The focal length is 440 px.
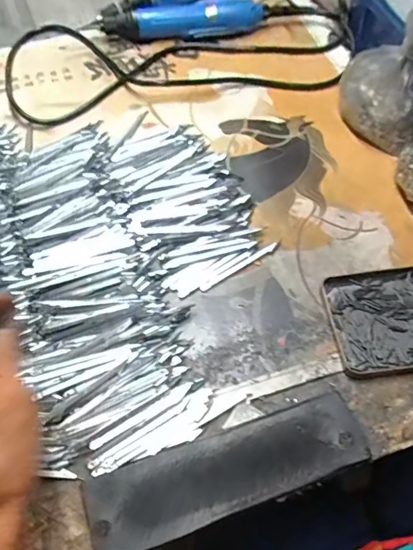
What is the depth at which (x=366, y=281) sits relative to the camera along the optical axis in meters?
0.422

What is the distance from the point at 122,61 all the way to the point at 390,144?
0.365 meters

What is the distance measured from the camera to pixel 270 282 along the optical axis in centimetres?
42.8

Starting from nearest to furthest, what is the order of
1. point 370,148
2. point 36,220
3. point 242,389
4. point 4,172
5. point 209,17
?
point 242,389 < point 36,220 < point 4,172 < point 370,148 < point 209,17

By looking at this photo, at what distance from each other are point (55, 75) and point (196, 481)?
1.804ft

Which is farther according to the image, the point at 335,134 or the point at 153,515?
the point at 335,134

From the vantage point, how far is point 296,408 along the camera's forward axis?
1.148 feet

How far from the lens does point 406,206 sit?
0.477 m

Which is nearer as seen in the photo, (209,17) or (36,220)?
(36,220)

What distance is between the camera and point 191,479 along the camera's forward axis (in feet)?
1.036

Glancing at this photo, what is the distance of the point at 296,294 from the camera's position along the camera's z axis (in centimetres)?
41.9

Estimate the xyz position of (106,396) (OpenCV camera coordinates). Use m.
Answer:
(-0.081, 0.098, 0.345)

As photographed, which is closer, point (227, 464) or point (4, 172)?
point (227, 464)

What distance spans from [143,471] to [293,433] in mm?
118

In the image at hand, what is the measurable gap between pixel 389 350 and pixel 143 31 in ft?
1.748

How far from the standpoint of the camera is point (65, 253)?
0.401m

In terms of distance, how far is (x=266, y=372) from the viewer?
37.5 centimetres

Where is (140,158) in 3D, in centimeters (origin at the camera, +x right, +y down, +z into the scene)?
(-7.3, -12.7, 50.2)

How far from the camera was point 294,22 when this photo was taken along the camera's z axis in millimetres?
662

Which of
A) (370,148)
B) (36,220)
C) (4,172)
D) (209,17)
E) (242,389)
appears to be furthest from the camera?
(209,17)

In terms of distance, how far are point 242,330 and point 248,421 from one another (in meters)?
0.086

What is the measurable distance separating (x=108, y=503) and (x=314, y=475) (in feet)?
0.505

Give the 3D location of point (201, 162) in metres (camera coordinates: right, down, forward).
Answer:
(-0.006, -0.115, 0.476)
